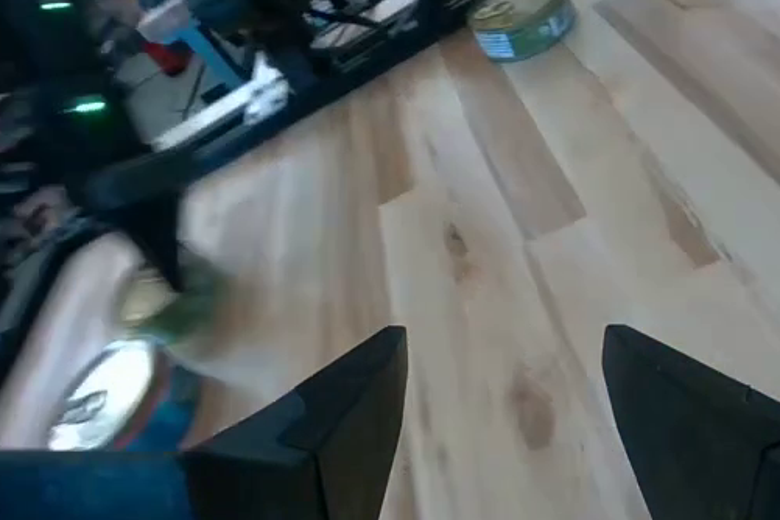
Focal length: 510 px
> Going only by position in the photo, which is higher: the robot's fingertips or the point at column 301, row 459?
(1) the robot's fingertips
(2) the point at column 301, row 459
(1) the robot's fingertips
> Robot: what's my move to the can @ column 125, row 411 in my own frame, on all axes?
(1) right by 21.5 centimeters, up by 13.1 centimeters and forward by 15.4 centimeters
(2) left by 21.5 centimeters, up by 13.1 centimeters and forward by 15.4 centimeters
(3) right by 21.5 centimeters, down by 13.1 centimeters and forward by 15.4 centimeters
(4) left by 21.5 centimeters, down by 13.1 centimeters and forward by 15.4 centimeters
(4) left by 21.5 centimeters, down by 13.1 centimeters and forward by 15.4 centimeters
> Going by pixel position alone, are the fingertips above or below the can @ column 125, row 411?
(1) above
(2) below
(1) above
